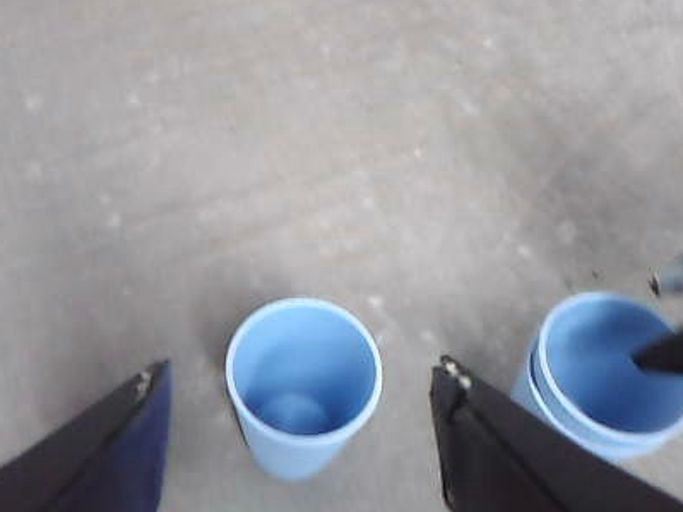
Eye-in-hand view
**Let me know the depth of pixel column 403, row 420. Give it in inches.**
20.6 in

**Which is the more distant of the single cup at column 305, row 391 and pixel column 344, row 67?**
pixel column 344, row 67

**What's the depth of the nested cups at column 610, row 372 in this frame? Give it in inches.**
18.4 in

**Estimate the distance between the camera and pixel column 439, row 483. Give it in inches.**
19.8 in

**What is the true 3D distance from pixel column 618, row 223 to the single cup at column 305, row 391? Give it in inches.**
11.7 in

